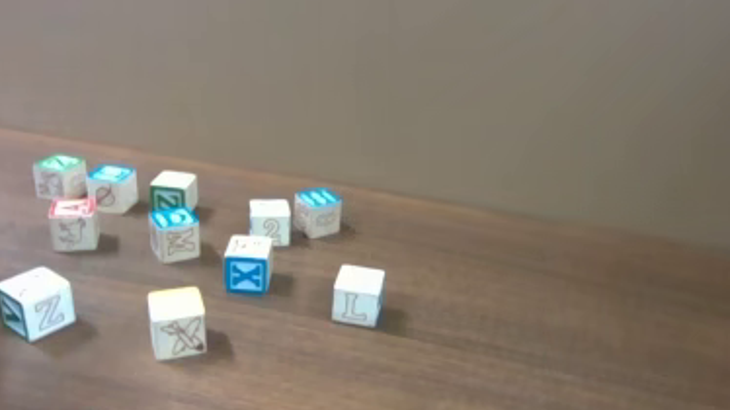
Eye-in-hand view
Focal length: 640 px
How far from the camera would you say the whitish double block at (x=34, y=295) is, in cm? I'd estimate 37.0 centimetres.
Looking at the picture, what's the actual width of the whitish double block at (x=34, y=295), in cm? I'd estimate 4.2 centimetres.
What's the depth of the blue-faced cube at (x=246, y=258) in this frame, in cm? Around 44.2 centimetres.
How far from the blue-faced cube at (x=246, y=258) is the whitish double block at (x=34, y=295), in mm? It comes to 130 millimetres.
